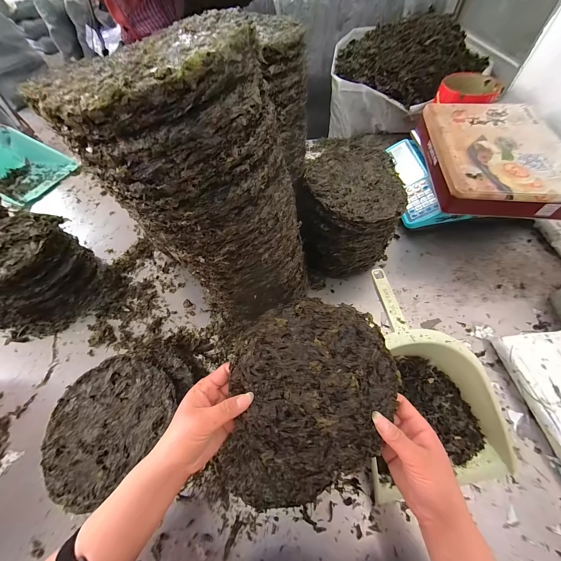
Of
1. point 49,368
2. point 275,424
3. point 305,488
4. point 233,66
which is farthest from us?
point 49,368

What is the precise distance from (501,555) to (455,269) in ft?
1.65

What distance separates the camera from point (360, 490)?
0.37 metres

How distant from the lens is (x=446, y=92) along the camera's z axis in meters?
0.75

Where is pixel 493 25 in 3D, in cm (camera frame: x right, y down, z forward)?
(89.2, -106.9, 100.6)

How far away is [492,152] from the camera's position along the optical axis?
0.57 metres

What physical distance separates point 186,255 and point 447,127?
2.417ft

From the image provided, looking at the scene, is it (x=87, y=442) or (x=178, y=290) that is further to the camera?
(x=178, y=290)

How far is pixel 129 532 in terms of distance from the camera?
0.23 metres

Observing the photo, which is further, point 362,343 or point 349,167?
point 349,167

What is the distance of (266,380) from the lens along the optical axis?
0.28 meters

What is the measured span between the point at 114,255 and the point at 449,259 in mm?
889

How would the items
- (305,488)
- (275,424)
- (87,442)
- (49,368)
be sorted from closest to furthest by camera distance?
1. (275,424)
2. (305,488)
3. (87,442)
4. (49,368)

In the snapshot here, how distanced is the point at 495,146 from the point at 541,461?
0.66 metres

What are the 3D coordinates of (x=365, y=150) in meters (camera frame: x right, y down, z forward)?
(0.284, -0.435, 0.803)

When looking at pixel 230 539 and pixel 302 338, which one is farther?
pixel 230 539

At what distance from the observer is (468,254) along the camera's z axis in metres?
0.62

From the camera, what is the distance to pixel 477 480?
14.75 inches

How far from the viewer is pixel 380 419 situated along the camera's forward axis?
0.28 m

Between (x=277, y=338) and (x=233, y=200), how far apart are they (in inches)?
6.31

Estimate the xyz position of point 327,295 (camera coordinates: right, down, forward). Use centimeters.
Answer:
(11.3, 3.6, 57.3)

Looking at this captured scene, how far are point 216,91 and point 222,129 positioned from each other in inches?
0.99

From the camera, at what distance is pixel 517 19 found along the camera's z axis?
945 mm
